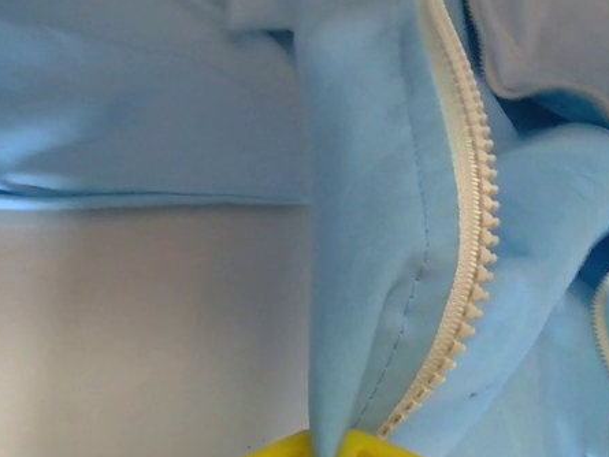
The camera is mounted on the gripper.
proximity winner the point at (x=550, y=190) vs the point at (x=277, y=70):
The point at (x=550, y=190)
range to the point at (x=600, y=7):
40.5 cm
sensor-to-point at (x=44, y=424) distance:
25.7 cm
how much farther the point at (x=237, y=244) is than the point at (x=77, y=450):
4.9 cm
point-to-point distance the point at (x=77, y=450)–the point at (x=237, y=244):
13.2 cm
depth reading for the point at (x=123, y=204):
29.0 cm
